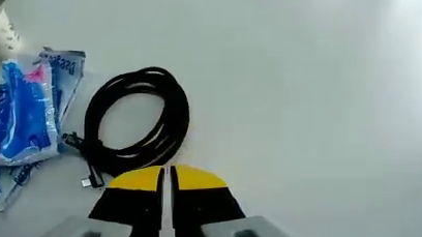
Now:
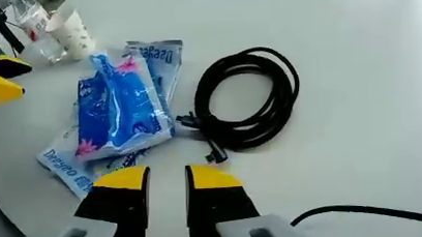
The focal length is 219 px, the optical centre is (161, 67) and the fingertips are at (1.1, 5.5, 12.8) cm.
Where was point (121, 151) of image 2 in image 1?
[11, 162]
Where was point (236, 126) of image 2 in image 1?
[119, 154]
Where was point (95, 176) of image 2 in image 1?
[2, 181]
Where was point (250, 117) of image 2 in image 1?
[134, 145]
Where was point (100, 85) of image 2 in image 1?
[12, 92]
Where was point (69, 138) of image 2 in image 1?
out of view
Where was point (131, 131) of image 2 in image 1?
[27, 143]
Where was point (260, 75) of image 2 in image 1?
[154, 95]
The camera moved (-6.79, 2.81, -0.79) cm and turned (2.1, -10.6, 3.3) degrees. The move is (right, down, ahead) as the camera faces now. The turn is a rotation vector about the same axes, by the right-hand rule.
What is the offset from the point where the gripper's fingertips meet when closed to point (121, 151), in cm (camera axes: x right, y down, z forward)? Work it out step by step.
In image 1: (11, 162)
Lens distortion: too large to triangulate
Estimated depth ~ 18.0 cm
Right of the camera ~ -3.5 cm
Down from the camera ~ 7.3 cm
From the fingertips = (right, down, depth) - fingertips = (-3.5, 7.3, 18.0) - (1.1, 5.5, 12.8) = (-4.6, 1.8, 5.2) cm
Between the fingers? no
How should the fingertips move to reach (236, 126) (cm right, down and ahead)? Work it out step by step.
In image 1: (119, 154)
Lens distortion: too large to triangulate
Estimated depth ~ 17.8 cm
Right of the camera ~ 6.6 cm
Down from the camera ~ 5.1 cm
From the fingertips = (right, down, depth) - fingertips = (6.6, 5.1, 17.8) - (1.1, 5.5, 12.8) = (5.5, -0.4, 5.0) cm
Between the fingers? no
